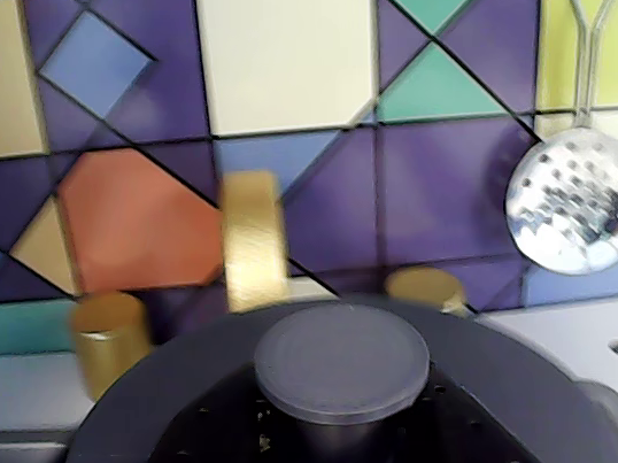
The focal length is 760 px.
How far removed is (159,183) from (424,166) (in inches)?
3.79

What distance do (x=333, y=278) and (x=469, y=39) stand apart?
0.104 metres

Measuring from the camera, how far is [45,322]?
29.7 centimetres

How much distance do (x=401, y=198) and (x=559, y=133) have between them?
2.42 inches

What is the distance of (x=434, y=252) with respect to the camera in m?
0.292

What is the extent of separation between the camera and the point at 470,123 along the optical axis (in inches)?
10.51

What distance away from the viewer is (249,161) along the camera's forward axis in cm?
26.9

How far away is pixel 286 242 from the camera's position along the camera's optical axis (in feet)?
0.939

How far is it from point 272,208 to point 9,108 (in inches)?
4.25

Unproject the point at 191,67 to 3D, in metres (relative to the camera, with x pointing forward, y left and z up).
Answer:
(0.252, 0.040, 0.055)

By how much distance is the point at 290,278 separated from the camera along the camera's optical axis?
0.965 feet

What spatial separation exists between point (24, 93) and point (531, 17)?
0.175 meters

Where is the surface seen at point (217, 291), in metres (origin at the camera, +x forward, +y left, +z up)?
(0.294, 0.035, -0.023)

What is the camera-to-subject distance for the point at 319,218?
0.925ft

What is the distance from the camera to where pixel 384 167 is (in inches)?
10.77

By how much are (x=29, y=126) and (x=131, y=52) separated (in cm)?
4.6

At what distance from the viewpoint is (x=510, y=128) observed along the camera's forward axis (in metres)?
0.269

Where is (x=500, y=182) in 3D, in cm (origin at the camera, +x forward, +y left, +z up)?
(27.9, -7.1, 1.8)
